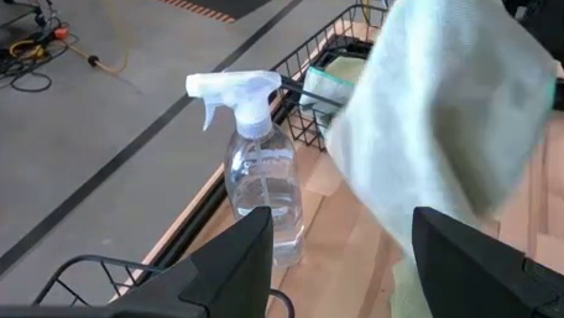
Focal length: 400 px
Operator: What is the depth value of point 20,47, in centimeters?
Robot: Around 269.9 centimeters.
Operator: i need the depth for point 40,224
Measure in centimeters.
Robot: Around 169.2 centimeters.
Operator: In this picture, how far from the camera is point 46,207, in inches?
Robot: Around 69.1 inches.
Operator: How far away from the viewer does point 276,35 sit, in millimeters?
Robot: Around 2653 millimeters.
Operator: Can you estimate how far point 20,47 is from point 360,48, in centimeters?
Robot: Around 270.1 centimeters.
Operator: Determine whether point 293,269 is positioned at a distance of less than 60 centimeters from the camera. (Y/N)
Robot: Y.
